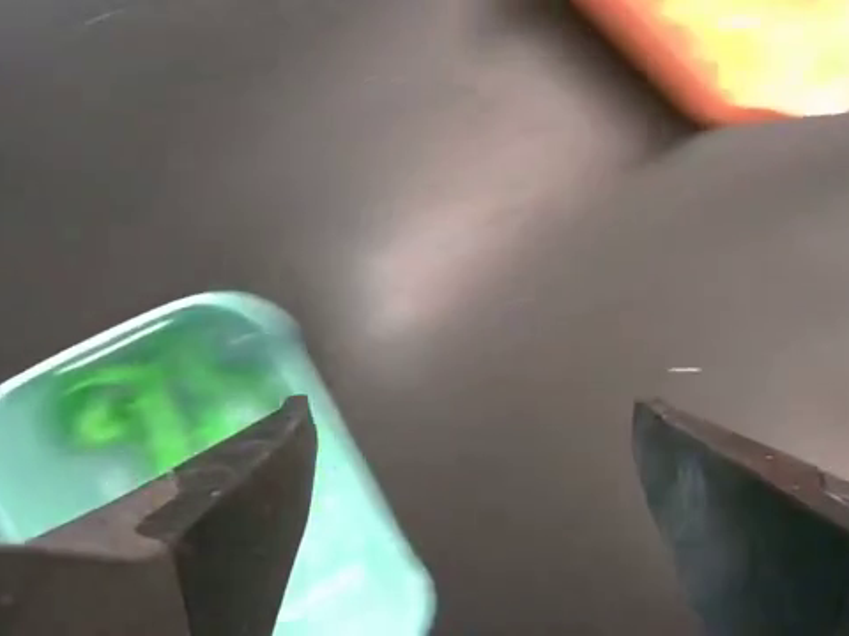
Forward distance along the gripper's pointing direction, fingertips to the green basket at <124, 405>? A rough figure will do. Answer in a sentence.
Projected onto the approach axis, the distance from the fingertips to the green basket at <124, 405> comes to 9 centimeters.
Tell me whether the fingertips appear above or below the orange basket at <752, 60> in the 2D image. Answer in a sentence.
The fingertips appear below the orange basket at <752, 60> in the 2D image.
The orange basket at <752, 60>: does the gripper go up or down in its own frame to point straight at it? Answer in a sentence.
For pointing at the orange basket at <752, 60>, the required vertical shift in the gripper's own frame is up.
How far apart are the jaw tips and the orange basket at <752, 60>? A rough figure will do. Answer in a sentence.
Right now, the orange basket at <752, 60> is 25 centimeters from the gripper tips.
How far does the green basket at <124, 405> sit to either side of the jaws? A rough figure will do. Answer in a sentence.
Lining my fingers up with the green basket at <124, 405> takes a sideways move of 12 centimeters to the left.
